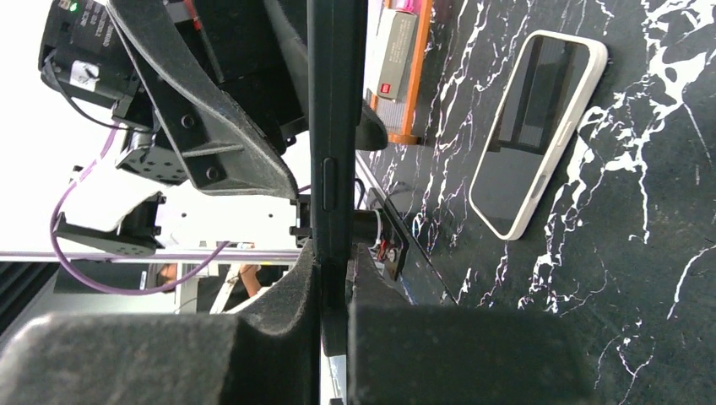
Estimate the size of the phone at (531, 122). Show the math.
Real size ≈ 15.1 cm
Endpoints: (485, 222), (573, 36)
Size in the image = √((573 − 485)² + (222 − 36)²) = 206 px
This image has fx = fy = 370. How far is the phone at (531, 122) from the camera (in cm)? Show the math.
Depth = focal length × real size ÷ size in the image = 370 × 15.1 ÷ 206 = 27.1 cm
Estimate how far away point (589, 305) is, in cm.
22.6
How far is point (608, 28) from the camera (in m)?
0.224
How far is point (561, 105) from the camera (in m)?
0.242
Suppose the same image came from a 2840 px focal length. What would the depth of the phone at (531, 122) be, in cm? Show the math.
Depth = focal length × real size ÷ size in the image = 2840 × 15.1 ÷ 206 = 208.2 cm
